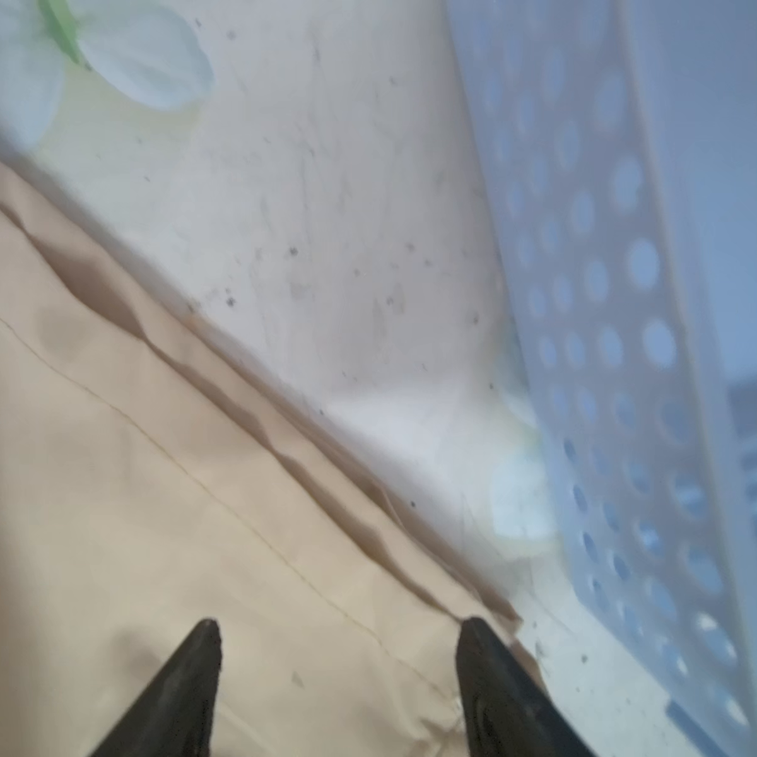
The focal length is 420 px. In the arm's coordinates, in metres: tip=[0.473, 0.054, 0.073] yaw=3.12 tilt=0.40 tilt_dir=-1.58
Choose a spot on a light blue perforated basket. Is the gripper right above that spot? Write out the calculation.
Light blue perforated basket: pixel (599, 329)
Where the gripper would land: (337, 536)
Error right in the image ≈ 0.063 m
Error up in the image ≈ 0.066 m
Image right, in the arm's axes = (cos(yaw), sin(yaw)) = (cos(3.12), sin(3.12)) = (-1.000, 0.022)
Image up, in the arm's axes = (-sin(yaw), cos(yaw)) = (-0.022, -1.000)
Move = error right × image right + error up × image up = 0.063 × (-1.000, 0.022) + 0.066 × (-0.022, -1.000) = (-0.064, -0.065) m
Goal = tip + move = (0.473, 0.054) + (-0.064, -0.065) = (0.409, -0.011) m
Length of the move = √((-0.064)² + (-0.065)²) = 0.091 m
Lined up (within 0.02 m)? 0.091 ≥ 0.02, so no
